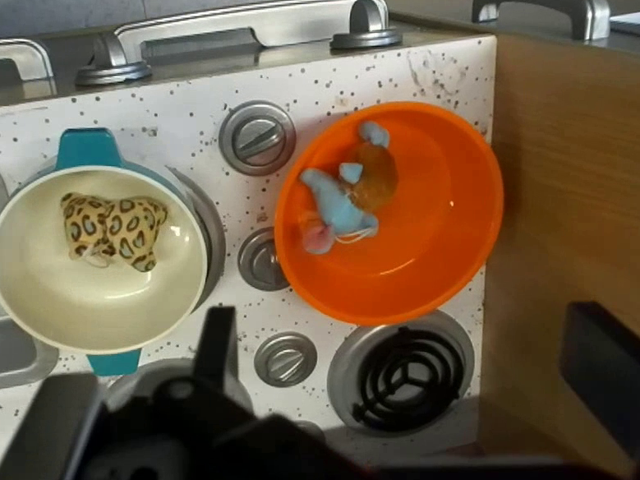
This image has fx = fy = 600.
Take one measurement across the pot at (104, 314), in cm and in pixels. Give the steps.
Real size ≈ 13.1 cm
Edges: (19, 190), (177, 324)
Apparent size = √((177 - 19)² + (324 - 190)²) = 207 px
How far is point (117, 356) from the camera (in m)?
0.454
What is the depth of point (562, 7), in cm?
39.6
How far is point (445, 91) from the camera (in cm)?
43.8
